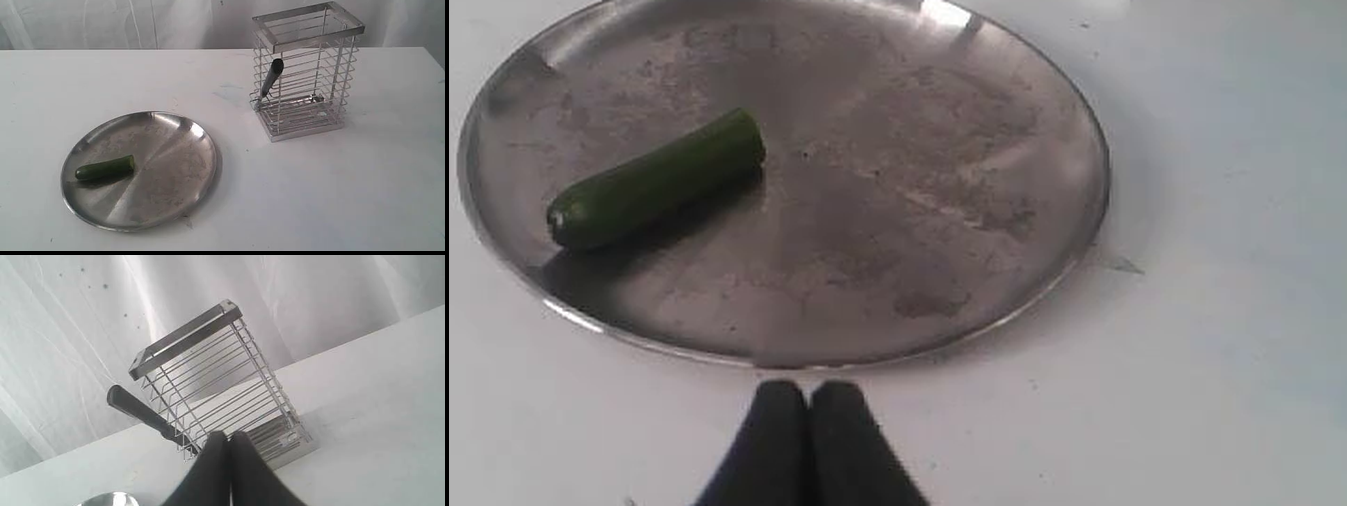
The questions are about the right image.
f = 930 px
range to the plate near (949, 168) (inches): 15.1
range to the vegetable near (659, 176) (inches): 13.5
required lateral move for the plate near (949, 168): right
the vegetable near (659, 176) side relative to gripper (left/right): left
